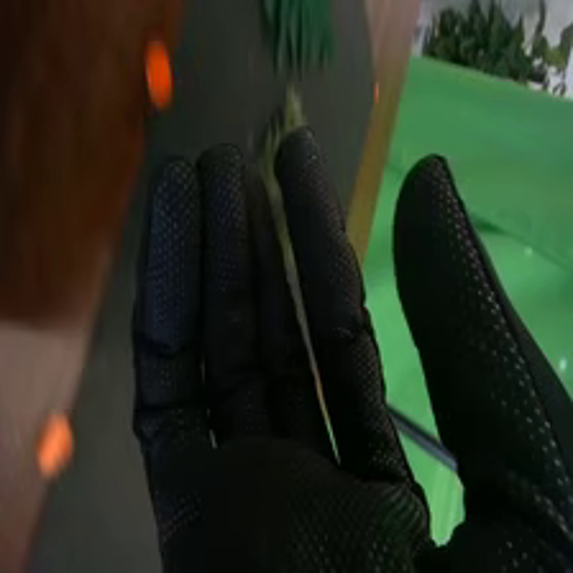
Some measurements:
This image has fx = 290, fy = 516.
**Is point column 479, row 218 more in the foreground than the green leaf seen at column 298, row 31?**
no

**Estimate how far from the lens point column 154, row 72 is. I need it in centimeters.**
Roughly 13.5 centimeters from the viewpoint.

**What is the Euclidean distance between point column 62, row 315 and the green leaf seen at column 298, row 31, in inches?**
About 7.6 inches apart.

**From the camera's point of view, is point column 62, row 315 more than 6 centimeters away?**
yes

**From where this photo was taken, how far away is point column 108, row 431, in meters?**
Around 0.156 meters.

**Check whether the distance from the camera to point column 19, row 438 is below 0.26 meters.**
yes

